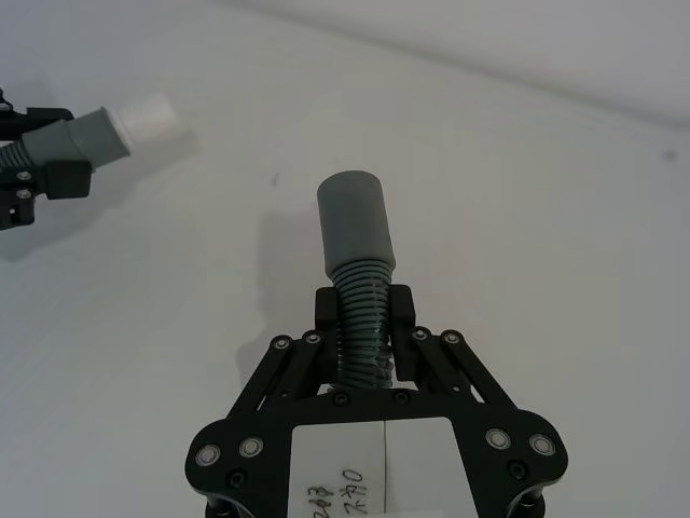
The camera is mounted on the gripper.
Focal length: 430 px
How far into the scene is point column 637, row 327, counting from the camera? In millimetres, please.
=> Around 183 mm
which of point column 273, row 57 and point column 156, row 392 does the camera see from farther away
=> Point column 273, row 57
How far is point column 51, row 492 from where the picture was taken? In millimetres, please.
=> Around 155 mm
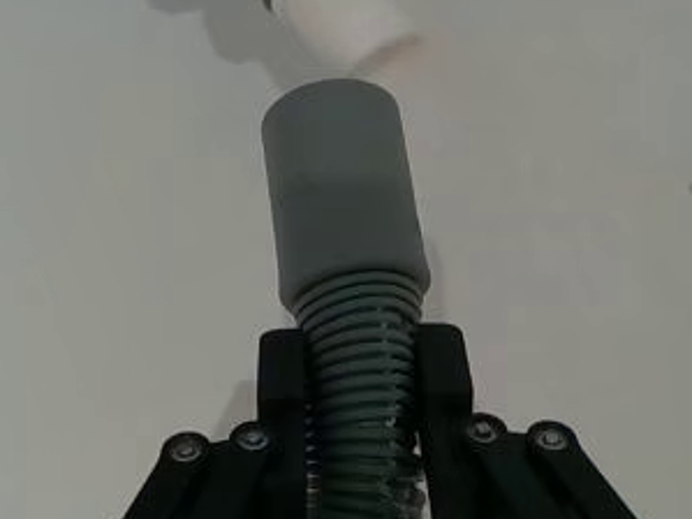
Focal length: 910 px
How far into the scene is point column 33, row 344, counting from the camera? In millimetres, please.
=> Around 244 mm
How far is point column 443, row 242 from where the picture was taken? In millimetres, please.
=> Around 279 mm
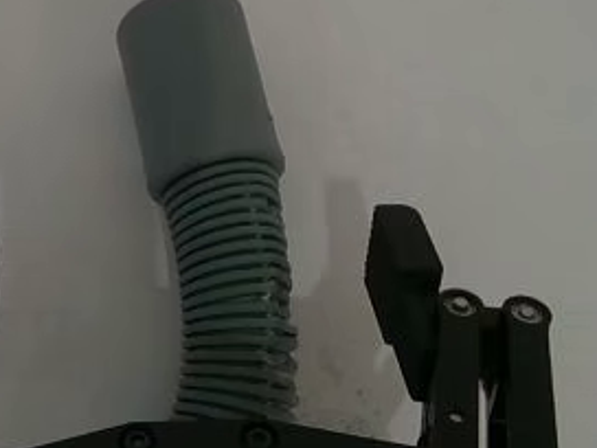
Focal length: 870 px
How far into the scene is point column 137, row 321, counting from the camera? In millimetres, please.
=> Around 161 mm
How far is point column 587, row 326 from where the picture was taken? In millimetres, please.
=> Around 178 mm
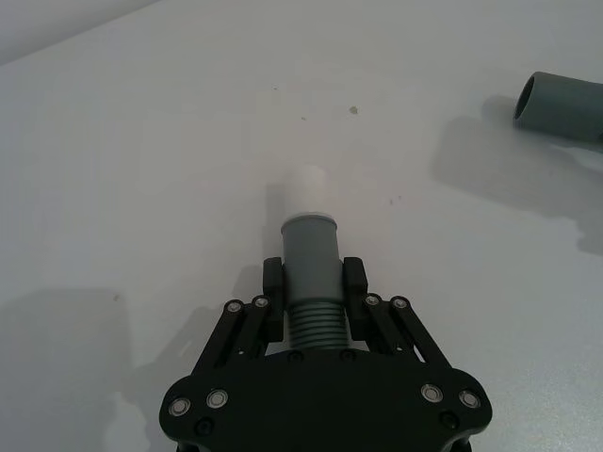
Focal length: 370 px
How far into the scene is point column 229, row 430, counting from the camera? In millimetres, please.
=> Around 91 mm
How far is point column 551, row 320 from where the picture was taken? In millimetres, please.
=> Around 165 mm
